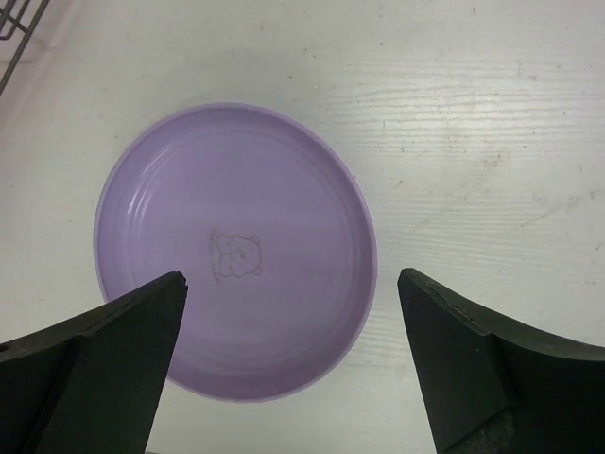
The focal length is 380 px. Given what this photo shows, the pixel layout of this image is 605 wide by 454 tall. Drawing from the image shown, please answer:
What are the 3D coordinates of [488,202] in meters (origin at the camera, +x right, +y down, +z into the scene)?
(0.122, -0.018, 0.247)

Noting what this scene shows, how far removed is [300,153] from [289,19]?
0.309ft

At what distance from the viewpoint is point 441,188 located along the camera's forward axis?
0.822 feet

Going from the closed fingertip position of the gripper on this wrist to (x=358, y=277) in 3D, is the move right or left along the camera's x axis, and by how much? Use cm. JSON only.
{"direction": "right", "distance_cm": 4.1}

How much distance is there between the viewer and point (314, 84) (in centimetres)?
25.4

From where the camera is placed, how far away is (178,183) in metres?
0.263

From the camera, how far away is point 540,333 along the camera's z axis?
0.262 feet

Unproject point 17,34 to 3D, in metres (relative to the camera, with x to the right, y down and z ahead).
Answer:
(-0.219, -0.149, 0.282)

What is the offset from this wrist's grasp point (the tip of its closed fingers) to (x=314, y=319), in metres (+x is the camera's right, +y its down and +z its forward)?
(0.012, 0.043, 0.111)

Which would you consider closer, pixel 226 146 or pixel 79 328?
pixel 79 328

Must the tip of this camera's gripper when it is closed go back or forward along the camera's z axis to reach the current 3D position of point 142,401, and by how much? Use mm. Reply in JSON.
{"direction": "back", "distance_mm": 40}

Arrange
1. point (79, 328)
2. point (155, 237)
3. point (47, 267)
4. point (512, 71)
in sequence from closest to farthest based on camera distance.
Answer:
point (79, 328), point (512, 71), point (155, 237), point (47, 267)

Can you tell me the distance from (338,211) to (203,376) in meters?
0.154

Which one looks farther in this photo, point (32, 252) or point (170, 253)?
point (32, 252)

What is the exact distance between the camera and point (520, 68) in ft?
0.767

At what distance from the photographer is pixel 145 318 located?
112 mm

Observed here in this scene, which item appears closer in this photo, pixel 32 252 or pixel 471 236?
pixel 471 236

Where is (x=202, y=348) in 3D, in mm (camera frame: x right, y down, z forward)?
(-76, 88, 277)

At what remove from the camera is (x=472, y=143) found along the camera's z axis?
244 millimetres

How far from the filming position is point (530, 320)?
0.830ft

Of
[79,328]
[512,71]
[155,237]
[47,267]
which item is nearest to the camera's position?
[79,328]

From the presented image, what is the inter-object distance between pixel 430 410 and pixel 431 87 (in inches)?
7.94

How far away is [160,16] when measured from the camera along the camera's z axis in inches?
10.41

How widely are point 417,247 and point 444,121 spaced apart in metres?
0.086

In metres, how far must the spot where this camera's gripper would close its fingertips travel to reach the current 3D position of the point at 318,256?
0.108

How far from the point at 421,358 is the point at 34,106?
33.0 centimetres

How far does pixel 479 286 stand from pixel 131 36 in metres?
0.305
